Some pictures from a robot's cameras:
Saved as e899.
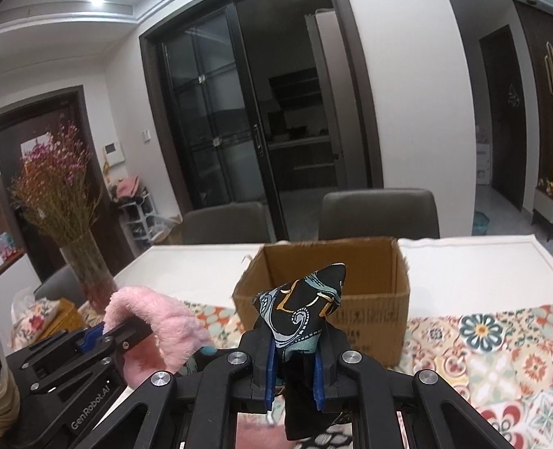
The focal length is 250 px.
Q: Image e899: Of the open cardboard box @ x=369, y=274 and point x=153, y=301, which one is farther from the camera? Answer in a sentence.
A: Between point x=153, y=301 and the open cardboard box @ x=369, y=274, the more distant from the lens is the open cardboard box @ x=369, y=274.
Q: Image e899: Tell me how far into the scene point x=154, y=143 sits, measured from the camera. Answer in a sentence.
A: Seen from the camera, point x=154, y=143 lies at a depth of 1806 millimetres.
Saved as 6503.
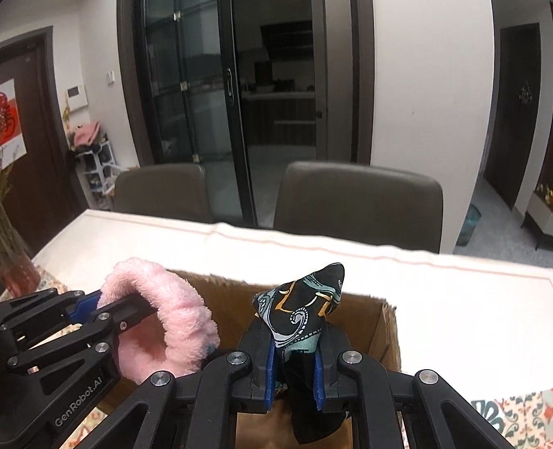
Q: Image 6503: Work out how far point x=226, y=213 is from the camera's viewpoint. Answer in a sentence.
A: Seen from the camera, point x=226, y=213 lies at a depth of 1833 millimetres.
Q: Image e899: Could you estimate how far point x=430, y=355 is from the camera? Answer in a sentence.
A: The distance between the camera and point x=430, y=355 comes out to 302 millimetres.
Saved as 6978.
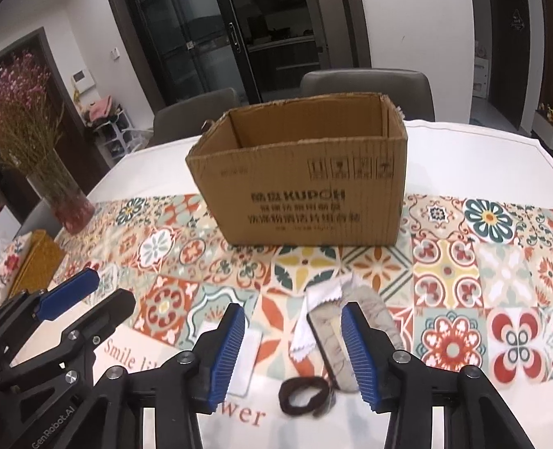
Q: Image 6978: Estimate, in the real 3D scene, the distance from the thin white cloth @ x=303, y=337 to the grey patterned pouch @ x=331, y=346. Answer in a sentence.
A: The grey patterned pouch @ x=331, y=346 lies at a distance from the thin white cloth @ x=303, y=337 of about 35 millimetres.
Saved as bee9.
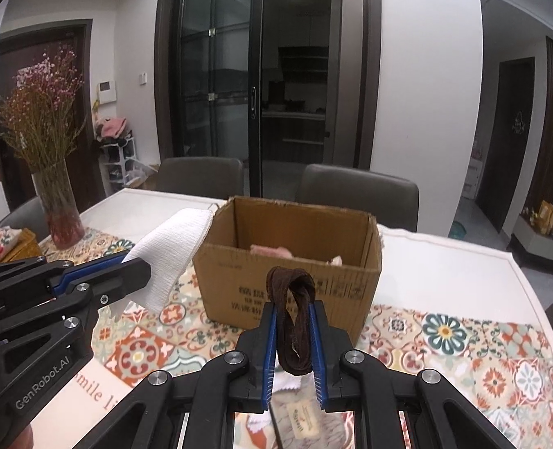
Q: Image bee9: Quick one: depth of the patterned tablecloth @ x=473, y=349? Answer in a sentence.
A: Along the camera's viewing axis, the patterned tablecloth @ x=473, y=349 is 283 millimetres out.
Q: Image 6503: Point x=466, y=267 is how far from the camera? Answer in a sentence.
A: The camera is separated from point x=466, y=267 by 375 millimetres.
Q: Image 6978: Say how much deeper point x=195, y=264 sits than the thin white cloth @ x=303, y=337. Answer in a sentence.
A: How much farther point x=195, y=264 is than the thin white cloth @ x=303, y=337 from the camera: 117 millimetres.
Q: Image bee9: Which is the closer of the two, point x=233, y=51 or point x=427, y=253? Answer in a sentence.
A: The nearer to the camera, of point x=233, y=51 and point x=427, y=253, is point x=427, y=253.
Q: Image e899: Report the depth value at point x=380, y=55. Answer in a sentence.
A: Judging by eye, point x=380, y=55 is 1054 millimetres from the camera.
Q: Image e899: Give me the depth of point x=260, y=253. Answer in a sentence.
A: Point x=260, y=253 sits 438 millimetres from the camera.
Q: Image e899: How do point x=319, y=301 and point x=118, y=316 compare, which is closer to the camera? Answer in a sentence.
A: Of point x=319, y=301 and point x=118, y=316, nearest the camera position is point x=319, y=301.
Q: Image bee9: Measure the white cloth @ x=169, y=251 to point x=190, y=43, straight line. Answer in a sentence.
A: The segment joining the white cloth @ x=169, y=251 and point x=190, y=43 has a length of 1965 millimetres.
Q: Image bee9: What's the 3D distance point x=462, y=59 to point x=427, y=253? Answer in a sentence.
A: The distance from point x=462, y=59 to point x=427, y=253 is 1194 millimetres.
